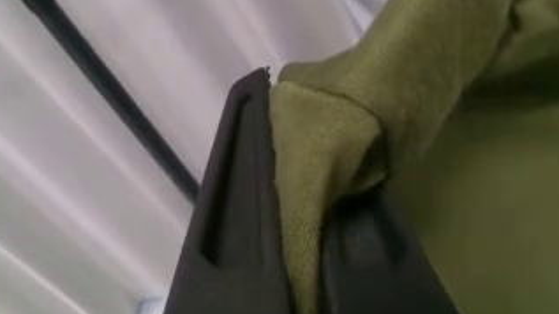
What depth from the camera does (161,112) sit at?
4.277ft

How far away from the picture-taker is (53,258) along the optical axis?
1.47 metres

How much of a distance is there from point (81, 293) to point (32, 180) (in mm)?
389

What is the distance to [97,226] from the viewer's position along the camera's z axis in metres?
1.45

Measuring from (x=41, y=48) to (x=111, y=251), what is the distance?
0.62 metres

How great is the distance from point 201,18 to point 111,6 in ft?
0.62

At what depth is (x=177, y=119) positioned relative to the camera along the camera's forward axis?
1315 millimetres

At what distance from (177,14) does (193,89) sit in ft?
0.61

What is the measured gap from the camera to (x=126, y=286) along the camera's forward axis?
5.365 feet

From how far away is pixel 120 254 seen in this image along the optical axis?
5.028 feet

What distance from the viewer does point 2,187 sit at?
51.73 inches

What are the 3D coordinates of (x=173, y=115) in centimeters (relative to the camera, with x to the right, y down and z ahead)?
(-24.6, -9.7, 130.8)

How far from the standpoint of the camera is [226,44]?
1.24 metres

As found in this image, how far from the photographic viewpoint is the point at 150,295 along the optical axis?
1.66m

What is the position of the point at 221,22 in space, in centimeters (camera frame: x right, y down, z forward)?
(-12.5, -29.2, 120.9)

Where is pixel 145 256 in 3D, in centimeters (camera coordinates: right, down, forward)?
(-36.7, 27.0, 156.1)
